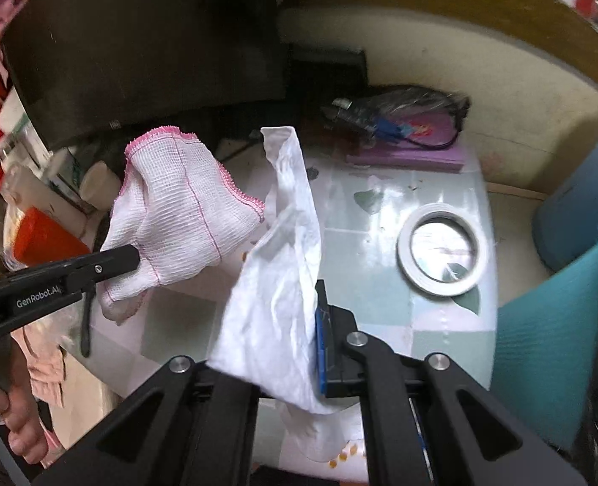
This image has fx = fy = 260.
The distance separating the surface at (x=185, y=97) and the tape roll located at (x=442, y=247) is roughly 33.7 centimetres.
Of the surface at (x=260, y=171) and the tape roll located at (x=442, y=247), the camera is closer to the tape roll located at (x=442, y=247).
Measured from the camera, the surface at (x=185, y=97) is 25.1 centimetres away.
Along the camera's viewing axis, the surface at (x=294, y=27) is 25.9 centimetres out.
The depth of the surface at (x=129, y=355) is 26.8 centimetres.
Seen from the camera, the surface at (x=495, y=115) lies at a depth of 29.4 centimetres.
